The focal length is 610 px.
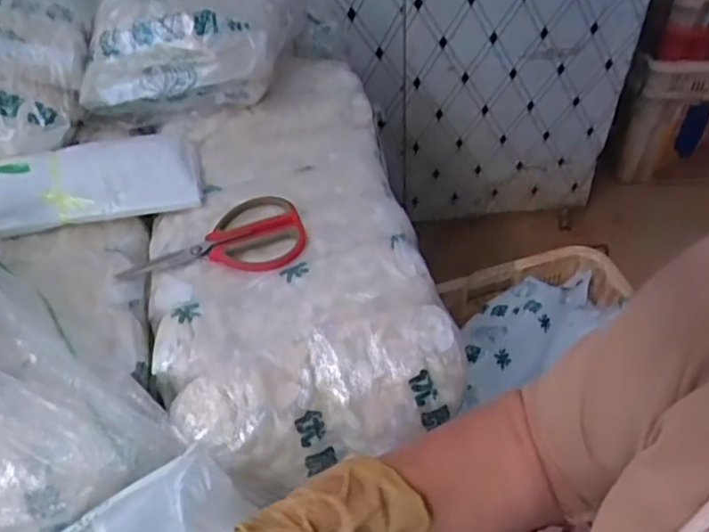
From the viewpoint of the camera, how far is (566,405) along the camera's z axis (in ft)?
1.119

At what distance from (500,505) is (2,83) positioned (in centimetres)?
64.3

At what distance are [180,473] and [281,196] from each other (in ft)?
1.035

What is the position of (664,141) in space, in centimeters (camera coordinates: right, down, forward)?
(80.0, -32.1, 158.4)

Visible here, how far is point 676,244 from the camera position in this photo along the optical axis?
1.784 metres

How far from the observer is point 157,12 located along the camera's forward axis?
0.660 metres

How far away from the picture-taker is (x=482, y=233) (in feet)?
5.575

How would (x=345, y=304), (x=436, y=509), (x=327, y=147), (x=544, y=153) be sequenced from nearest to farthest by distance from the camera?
(x=436, y=509), (x=345, y=304), (x=327, y=147), (x=544, y=153)

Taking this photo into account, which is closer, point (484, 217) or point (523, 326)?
point (523, 326)

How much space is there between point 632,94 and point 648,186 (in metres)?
0.329

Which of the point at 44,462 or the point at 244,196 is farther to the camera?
the point at 244,196

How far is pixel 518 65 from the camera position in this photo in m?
1.401

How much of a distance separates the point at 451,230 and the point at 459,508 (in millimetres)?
1361

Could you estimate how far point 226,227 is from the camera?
24.46 inches

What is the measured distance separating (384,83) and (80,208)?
91.3 cm

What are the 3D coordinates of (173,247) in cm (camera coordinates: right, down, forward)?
(-18.3, -1.9, 62.2)

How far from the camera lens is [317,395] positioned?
521 millimetres

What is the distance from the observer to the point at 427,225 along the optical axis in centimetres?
166.6

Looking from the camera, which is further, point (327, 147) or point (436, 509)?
point (327, 147)

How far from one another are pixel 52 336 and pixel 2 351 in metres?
0.058

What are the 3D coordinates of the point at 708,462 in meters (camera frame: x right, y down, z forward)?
(0.134, 0.074, 0.232)

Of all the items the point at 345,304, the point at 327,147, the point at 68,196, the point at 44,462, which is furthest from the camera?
the point at 327,147

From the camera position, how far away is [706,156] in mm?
1614
